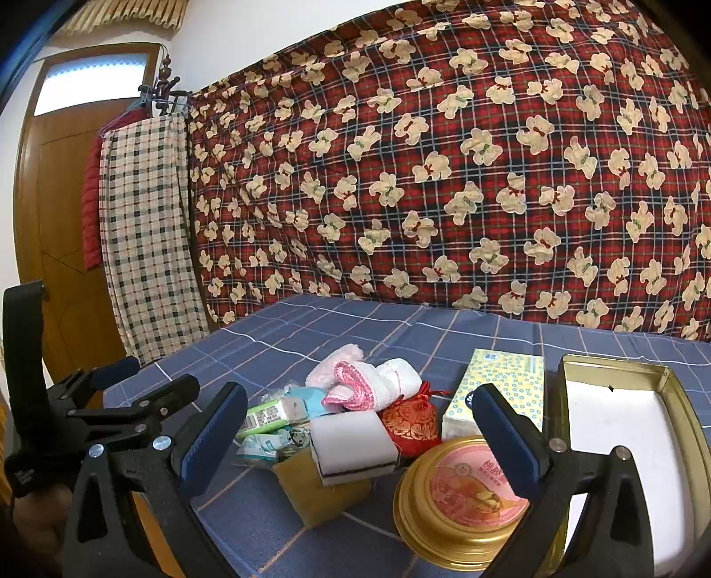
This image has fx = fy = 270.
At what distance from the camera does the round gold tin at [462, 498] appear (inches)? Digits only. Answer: 5.3
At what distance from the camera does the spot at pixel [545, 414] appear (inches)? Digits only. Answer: 9.7
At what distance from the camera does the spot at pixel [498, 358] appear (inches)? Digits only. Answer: 11.0
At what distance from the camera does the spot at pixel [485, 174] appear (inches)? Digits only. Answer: 16.1
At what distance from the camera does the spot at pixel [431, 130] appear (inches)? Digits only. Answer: 16.6
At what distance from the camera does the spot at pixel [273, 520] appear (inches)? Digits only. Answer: 6.7
